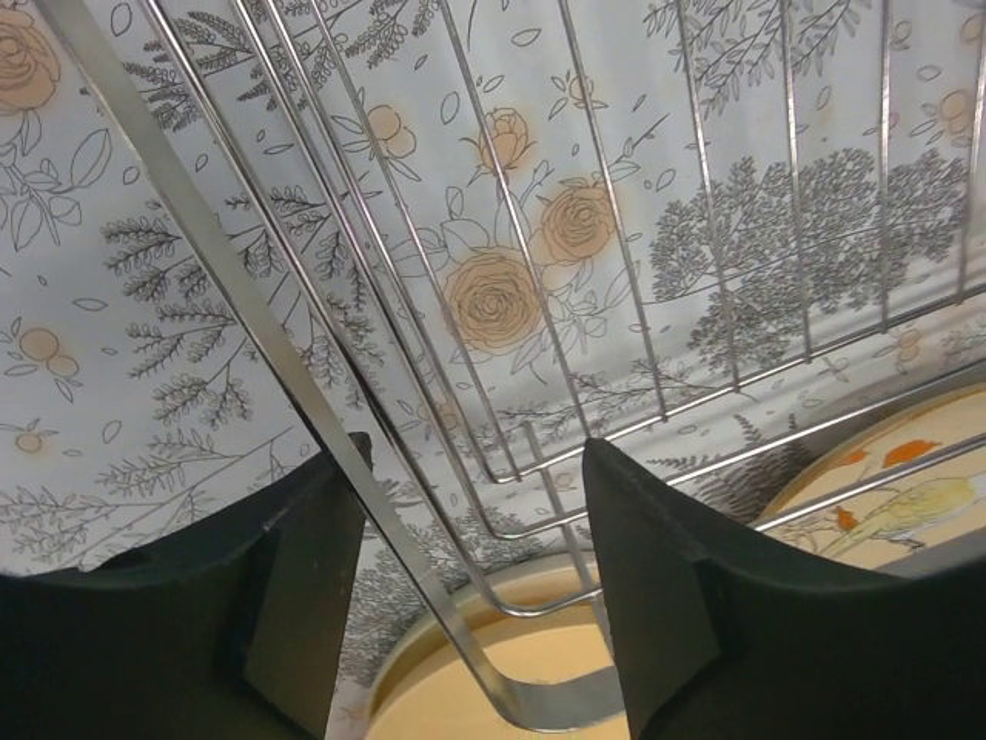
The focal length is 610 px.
Someone who gets it right says the bird near x=922, y=507 is on which side of the gripper in the camera view, left or right?
A. left
B. right
B
Because of the bird near x=922, y=507, which side of the frame is the risky lane, left or right?
A. left
B. right
B
